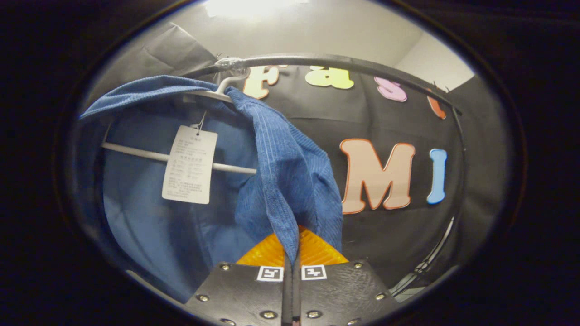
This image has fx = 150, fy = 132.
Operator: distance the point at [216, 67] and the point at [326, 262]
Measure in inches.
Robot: 10.9in
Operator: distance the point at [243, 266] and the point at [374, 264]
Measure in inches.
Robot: 26.0in
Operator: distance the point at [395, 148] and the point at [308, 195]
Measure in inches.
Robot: 20.8in
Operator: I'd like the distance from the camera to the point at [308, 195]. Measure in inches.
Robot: 5.1in
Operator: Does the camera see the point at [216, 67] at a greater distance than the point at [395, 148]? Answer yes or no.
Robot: no
